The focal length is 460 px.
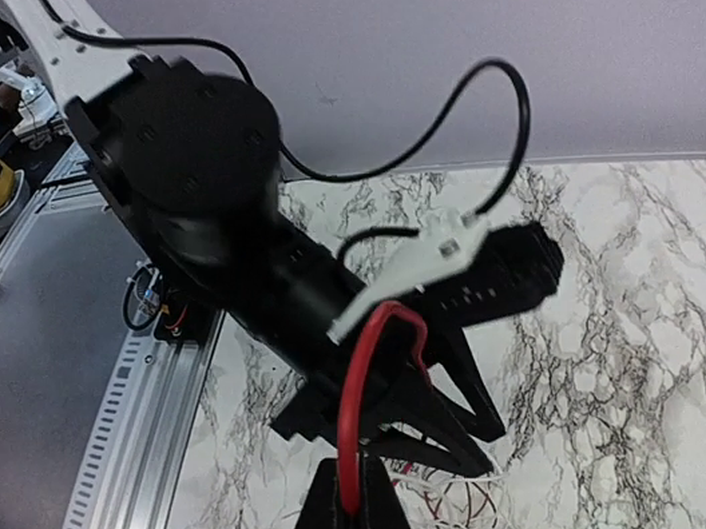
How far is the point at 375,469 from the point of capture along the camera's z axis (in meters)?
0.09

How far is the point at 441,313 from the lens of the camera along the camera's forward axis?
0.562ft

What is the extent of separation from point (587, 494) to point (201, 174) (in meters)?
0.35

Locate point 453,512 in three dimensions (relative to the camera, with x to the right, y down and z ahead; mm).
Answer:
(79, 194, 321)

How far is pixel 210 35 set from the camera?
20.34 inches

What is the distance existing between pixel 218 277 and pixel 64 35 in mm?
182

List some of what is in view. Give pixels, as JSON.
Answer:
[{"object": "red cable", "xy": [348, 433]}]

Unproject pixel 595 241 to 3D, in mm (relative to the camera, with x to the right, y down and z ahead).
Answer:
(262, -23, 452)

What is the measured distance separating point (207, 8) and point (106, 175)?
0.39 metres

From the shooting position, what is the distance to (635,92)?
50.5 cm

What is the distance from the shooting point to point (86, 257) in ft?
2.05

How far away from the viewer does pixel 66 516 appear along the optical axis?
368 mm

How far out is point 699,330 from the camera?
14.03 inches

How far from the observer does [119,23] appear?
1.643 ft

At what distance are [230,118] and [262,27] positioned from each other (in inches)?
17.08

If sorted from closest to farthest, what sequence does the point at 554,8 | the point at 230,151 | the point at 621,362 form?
the point at 230,151 < the point at 621,362 < the point at 554,8

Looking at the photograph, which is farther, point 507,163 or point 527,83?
point 507,163

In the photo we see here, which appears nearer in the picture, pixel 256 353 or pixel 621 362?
pixel 621 362
